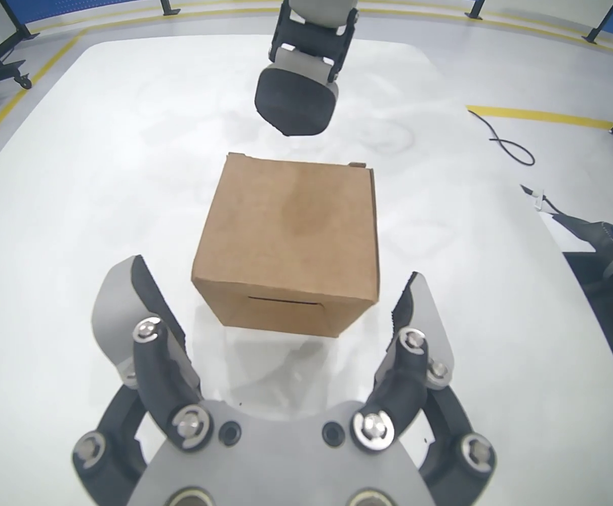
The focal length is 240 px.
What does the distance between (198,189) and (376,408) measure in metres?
0.23

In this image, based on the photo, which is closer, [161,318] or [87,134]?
[161,318]

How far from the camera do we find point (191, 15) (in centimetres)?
208.5

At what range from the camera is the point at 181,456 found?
0.05m

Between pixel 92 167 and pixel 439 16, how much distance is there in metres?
3.19

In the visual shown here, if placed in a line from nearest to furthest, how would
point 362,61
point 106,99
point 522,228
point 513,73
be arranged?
1. point 522,228
2. point 106,99
3. point 362,61
4. point 513,73

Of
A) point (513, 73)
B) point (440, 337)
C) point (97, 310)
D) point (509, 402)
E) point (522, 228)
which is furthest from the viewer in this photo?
point (513, 73)

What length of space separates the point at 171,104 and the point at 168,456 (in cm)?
36.6

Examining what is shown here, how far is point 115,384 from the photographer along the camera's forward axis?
135 mm

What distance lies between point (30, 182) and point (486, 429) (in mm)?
443

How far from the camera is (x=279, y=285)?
0.277 ft

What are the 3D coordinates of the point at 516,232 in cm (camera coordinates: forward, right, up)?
(23.6, 19.8, 1.9)

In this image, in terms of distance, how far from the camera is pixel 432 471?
63 millimetres

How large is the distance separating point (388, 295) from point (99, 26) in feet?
11.48

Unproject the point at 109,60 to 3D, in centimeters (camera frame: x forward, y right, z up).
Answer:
(34.8, -31.4, 31.2)

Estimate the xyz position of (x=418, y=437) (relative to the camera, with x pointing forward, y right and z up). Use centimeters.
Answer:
(14.1, 6.8, -11.1)

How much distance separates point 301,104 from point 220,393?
0.18 metres

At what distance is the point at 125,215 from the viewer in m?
0.20

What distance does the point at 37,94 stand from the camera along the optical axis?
1.37m

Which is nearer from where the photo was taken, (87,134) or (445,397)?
(445,397)

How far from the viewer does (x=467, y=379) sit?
16.2cm

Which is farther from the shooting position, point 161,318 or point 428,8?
point 428,8

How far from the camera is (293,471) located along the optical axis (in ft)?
0.16
